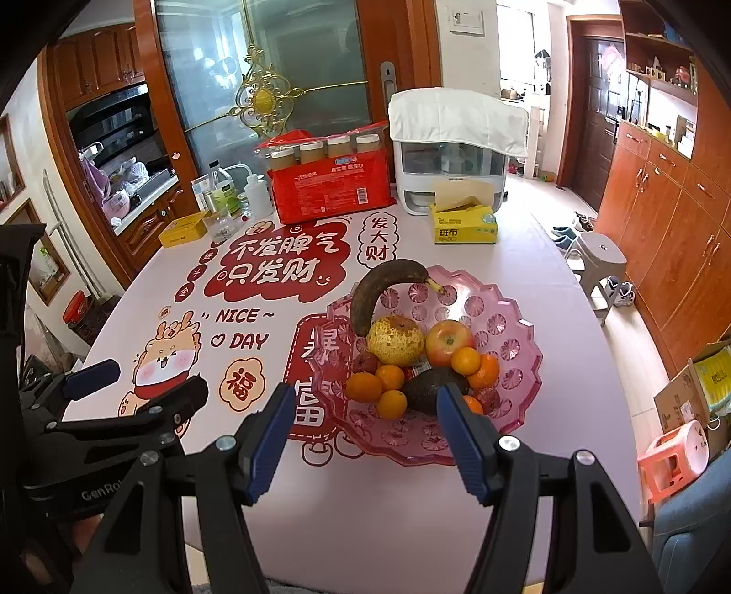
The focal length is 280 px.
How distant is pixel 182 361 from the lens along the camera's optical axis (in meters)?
0.42

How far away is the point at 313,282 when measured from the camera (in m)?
0.52

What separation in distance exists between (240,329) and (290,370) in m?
0.14

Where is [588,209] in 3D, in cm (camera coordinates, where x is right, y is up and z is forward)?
(223.9, 106.4, 199.9)

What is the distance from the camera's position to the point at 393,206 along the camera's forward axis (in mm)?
676

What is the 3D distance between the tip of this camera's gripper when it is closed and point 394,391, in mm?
181

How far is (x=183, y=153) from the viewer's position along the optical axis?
0.66 metres

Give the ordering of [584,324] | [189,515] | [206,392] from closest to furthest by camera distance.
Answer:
1. [206,392]
2. [189,515]
3. [584,324]

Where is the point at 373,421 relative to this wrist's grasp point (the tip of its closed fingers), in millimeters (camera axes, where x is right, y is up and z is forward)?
(7, -80, 159)

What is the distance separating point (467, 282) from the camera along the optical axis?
0.38m

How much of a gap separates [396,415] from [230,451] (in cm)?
24.2

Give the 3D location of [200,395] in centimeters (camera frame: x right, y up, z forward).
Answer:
(-9.3, -4.5, 13.2)

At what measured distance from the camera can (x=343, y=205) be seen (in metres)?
0.65

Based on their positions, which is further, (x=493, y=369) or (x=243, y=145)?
(x=243, y=145)

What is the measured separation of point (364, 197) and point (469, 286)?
0.39m

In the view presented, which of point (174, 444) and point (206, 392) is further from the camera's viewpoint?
point (206, 392)

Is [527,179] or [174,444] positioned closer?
[174,444]

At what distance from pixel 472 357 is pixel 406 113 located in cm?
47.1

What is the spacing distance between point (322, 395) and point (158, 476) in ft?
0.78

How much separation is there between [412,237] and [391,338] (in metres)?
0.32

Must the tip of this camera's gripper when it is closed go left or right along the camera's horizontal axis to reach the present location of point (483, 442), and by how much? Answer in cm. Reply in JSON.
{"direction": "right", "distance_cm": 3.6}

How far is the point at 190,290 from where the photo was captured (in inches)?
21.85

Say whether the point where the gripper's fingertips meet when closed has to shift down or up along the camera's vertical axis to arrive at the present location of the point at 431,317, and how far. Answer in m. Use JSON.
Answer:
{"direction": "up", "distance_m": 0.033}

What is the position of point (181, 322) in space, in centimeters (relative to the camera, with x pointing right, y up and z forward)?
(-38.2, -1.7, 48.7)

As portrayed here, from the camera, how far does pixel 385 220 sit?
635 mm

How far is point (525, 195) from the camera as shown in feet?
7.15

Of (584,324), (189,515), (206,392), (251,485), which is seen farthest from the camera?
(584,324)
